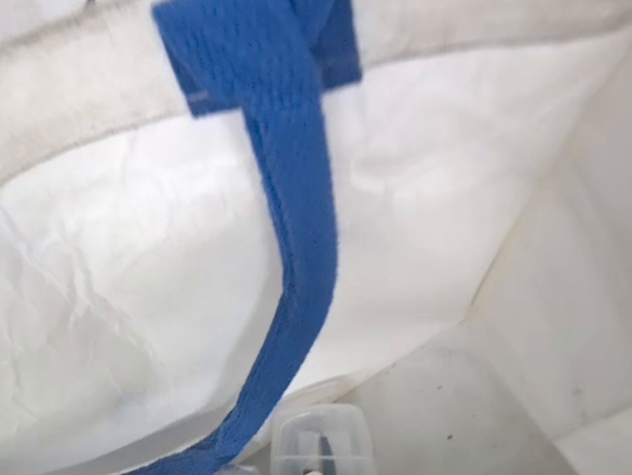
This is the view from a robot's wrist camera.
Input: Say the depth of the spot at pixel <549, 183>. Measure in inches. Answer in JSON.
Output: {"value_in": 6.8}
Input: Please tell me the depth of the spot at pixel <624, 249> as seen from the camera. Measure in inches. Answer in JSON.
Output: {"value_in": 5.8}
Input: The spot at pixel <133, 296> vs the spot at pixel <223, 28>, which is nearer the lens? Answer in JSON.
Output: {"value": "spot at pixel <223, 28>"}
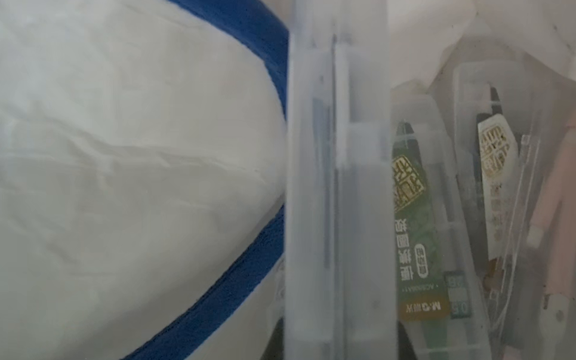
Input: Say the depth of the spot at pixel <85, 178>. Measure in inches. Answer in JSON.
Output: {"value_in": 5.9}
Input: Please tell me the depth of the spot at pixel <132, 79> as seen from the camera. Measure in inches. Answer in JSON.
Output: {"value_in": 5.1}
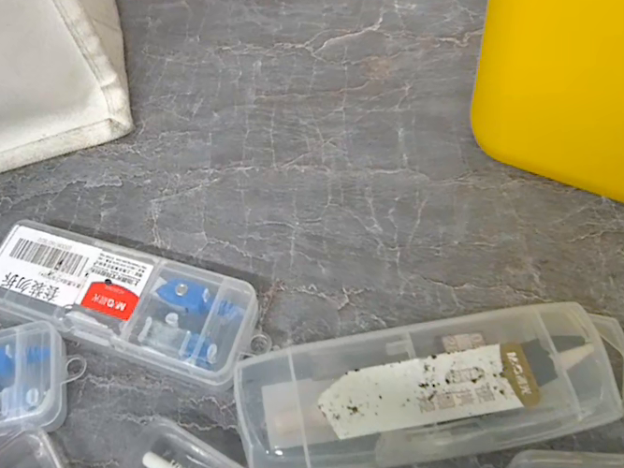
Input: Say the depth of the spot at pixel <476, 350>. Measure in inches. Answer in JSON.
Output: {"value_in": 9.6}
Input: Please tell me the depth of the spot at pixel <452, 61> as seen from the camera. Measure in inches. Answer in JSON.
Output: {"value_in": 13.9}
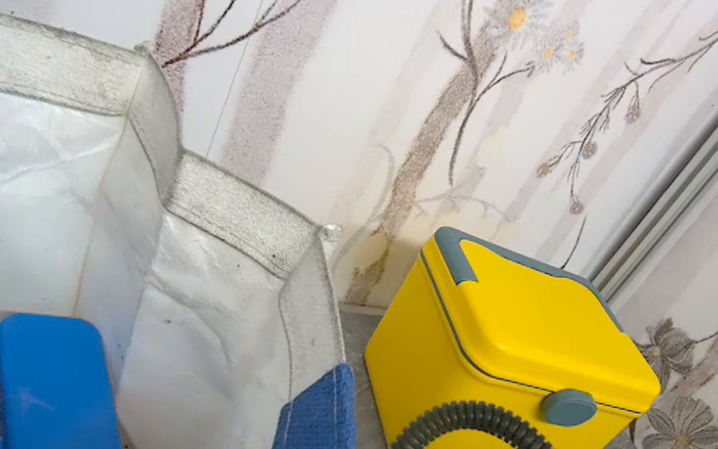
Input: Say the depth of the yellow lidded box located at <507, 372>. Measure in inches. Answer in JSON.
Output: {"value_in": 16.8}
Input: Please tell me the depth of the spot at pixel <231, 278> as seen from the camera. Measure in inches. Answer in JSON.
Output: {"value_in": 10.5}
